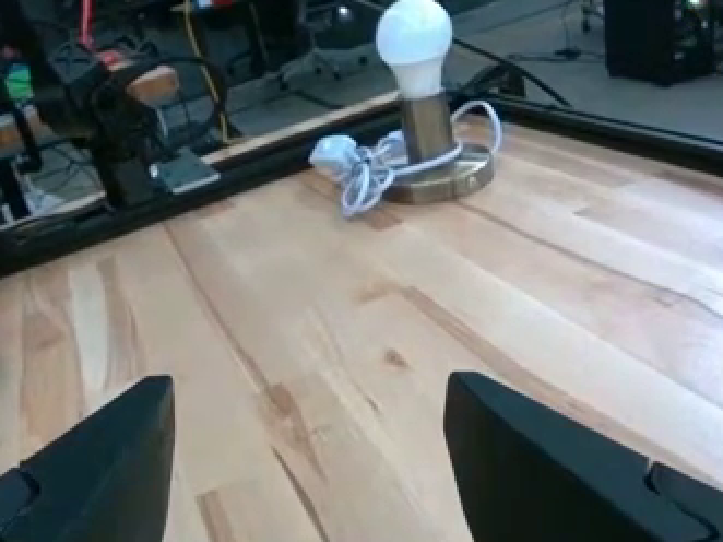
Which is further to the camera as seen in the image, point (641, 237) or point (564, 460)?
point (641, 237)

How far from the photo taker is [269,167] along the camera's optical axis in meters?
0.732

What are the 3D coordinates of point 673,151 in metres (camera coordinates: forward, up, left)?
(0.569, 0.088, -0.228)

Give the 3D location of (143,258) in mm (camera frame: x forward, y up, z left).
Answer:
(614, 11, 194)

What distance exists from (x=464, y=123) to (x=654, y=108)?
270.8 cm

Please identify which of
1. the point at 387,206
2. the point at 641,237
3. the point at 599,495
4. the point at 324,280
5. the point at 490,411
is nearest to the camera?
the point at 599,495

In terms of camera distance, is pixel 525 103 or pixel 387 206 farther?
pixel 525 103

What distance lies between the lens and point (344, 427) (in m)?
0.355

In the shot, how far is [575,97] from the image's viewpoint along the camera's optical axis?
139.65 inches

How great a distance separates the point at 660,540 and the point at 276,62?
4308 mm

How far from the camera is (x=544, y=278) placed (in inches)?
17.75

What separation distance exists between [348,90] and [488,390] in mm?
4076

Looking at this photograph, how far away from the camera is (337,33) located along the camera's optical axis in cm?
421.5

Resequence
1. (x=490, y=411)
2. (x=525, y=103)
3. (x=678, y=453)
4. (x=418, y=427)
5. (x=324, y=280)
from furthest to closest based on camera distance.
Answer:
(x=525, y=103)
(x=324, y=280)
(x=418, y=427)
(x=678, y=453)
(x=490, y=411)

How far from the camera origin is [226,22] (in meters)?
3.964

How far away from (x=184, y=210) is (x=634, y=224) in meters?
0.413

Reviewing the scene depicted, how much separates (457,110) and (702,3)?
295.2 centimetres

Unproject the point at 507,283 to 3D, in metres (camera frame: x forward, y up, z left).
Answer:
(0.454, -0.008, -0.087)

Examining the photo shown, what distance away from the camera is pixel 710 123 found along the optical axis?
9.494 feet

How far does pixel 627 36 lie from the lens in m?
3.458

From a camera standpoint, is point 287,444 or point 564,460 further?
point 287,444

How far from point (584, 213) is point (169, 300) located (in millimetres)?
303

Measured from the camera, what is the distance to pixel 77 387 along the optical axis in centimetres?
43.8
